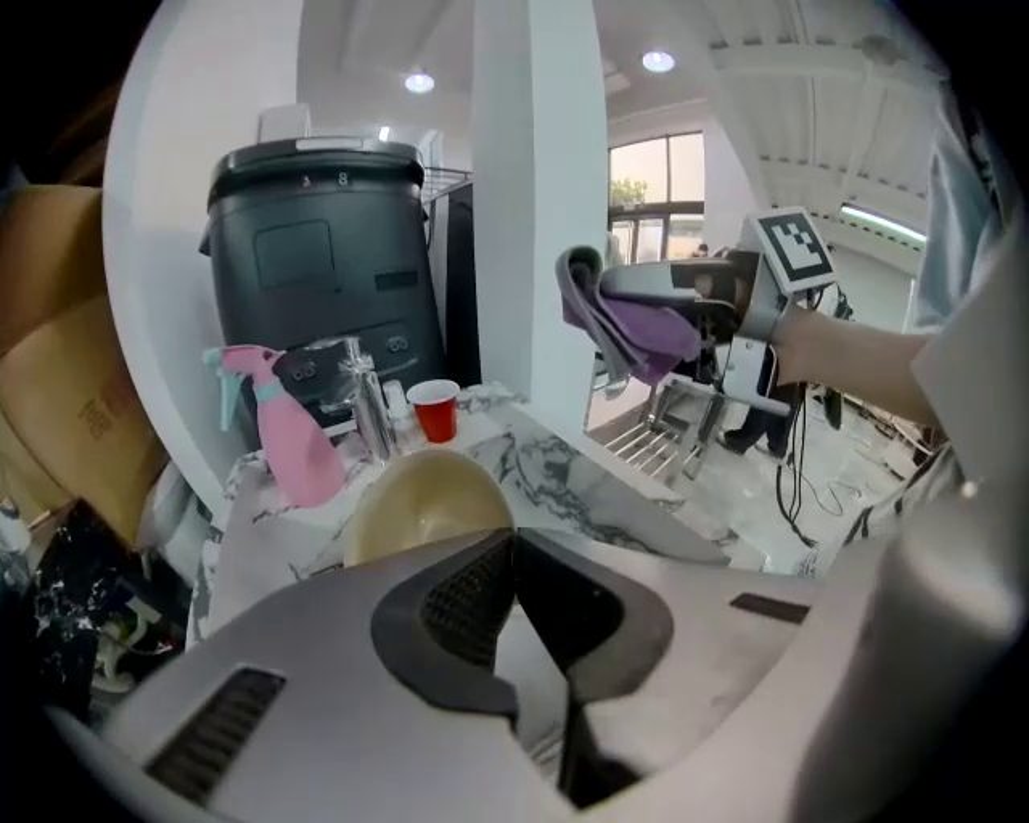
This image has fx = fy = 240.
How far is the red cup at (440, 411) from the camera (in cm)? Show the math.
True size: about 5.5 cm
Edges: (415, 411), (455, 411)
Apparent size = 455 - 415 = 40 px
Depth = focal length * true size / apparent size = 240 * 5.5 / 40 = 33.0 cm
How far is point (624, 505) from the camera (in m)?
0.234
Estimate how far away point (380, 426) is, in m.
0.290
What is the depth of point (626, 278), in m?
0.162
